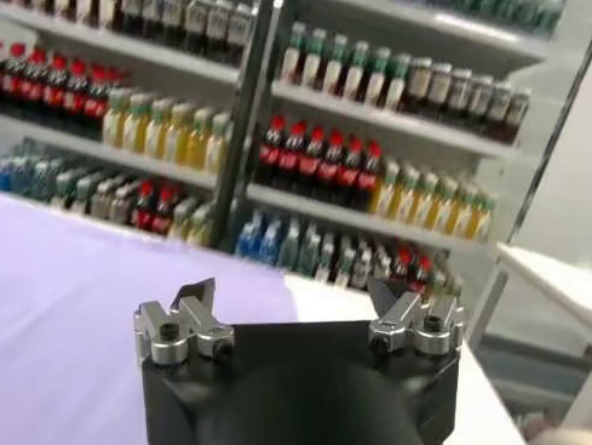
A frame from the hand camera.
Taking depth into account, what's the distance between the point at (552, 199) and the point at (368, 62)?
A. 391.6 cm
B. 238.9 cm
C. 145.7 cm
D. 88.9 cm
C
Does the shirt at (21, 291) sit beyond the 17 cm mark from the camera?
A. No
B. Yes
B
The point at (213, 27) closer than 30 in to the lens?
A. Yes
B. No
B
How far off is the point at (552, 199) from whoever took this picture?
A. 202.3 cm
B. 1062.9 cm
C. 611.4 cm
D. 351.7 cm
A
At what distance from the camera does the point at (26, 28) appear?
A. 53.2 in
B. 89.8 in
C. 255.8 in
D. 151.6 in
A
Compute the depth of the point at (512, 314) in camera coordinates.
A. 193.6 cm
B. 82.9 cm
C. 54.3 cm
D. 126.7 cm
A
